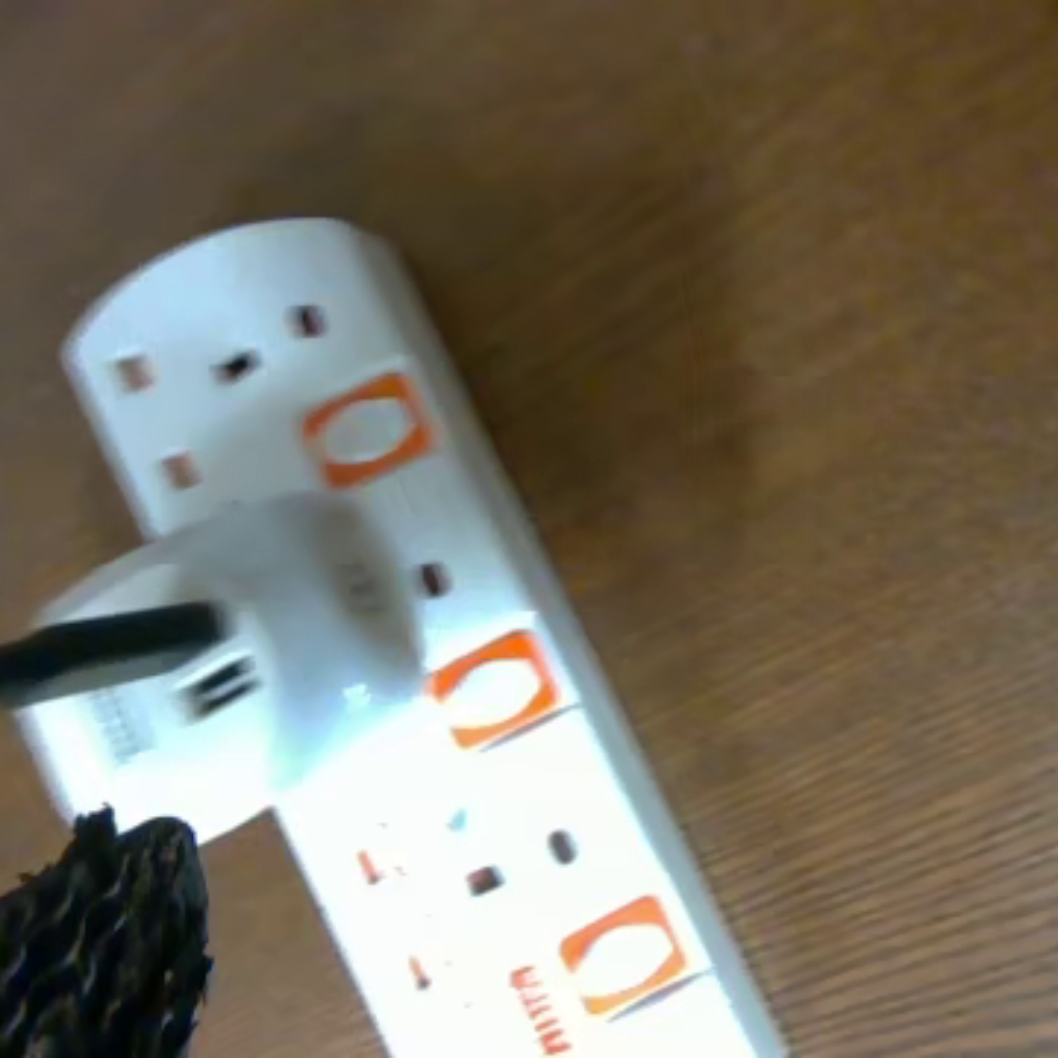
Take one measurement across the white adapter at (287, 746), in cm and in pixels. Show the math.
Actual size ≈ 8.4 cm
Opposite edges: (128, 825), (568, 608)
Apparent size = √((568 − 128)² + (825 − 608)²) = 491 px
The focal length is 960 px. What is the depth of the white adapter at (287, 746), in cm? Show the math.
Depth = focal length × actual size / apparent size = 960 × 8.4 / 491 = 16.4 cm
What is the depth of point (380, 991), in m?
0.19
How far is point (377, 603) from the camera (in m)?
0.16
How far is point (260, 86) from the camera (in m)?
0.21
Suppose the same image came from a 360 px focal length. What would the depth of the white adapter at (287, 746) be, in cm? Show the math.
Depth = focal length × actual size / apparent size = 360 × 8.4 / 491 = 6.2 cm
